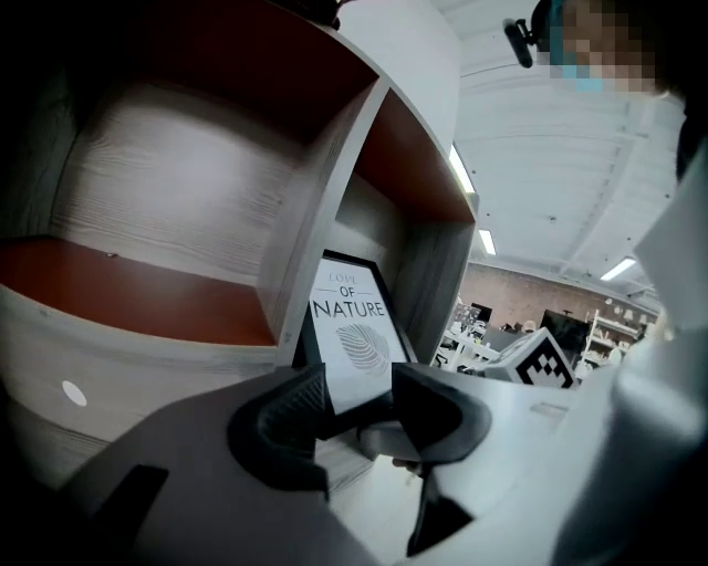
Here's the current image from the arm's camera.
Please identify which of the point at (510, 294) and the point at (263, 317) is nearest the camera. Answer: The point at (263, 317)
please estimate depth for the point at (322, 178) Answer: ~9.0 cm
At which pixel can you see a shelf divider, and how far away, in centimetres? Answer: (320, 210), 8.3 cm
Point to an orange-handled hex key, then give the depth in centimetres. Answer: Orange-handled hex key not found
